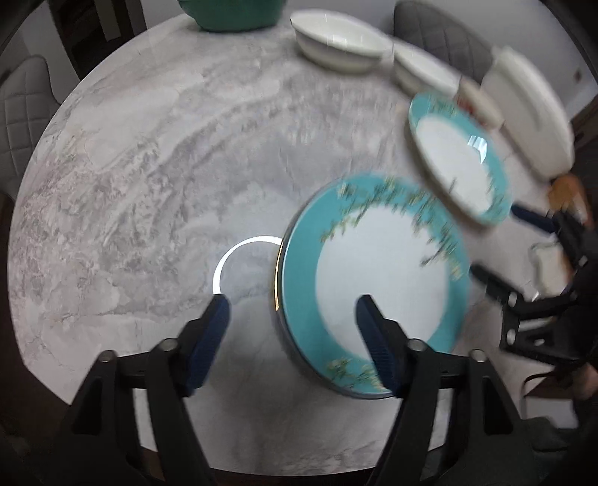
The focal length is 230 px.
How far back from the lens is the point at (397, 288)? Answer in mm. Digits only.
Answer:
206
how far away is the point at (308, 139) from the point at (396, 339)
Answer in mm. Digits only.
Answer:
225
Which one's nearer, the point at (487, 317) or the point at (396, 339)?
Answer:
point at (396, 339)
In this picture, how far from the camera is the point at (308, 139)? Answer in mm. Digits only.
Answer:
241
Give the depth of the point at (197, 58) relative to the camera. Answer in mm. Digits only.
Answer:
270
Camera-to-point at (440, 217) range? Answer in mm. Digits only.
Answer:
230
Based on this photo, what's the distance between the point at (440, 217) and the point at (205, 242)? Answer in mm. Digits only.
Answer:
250
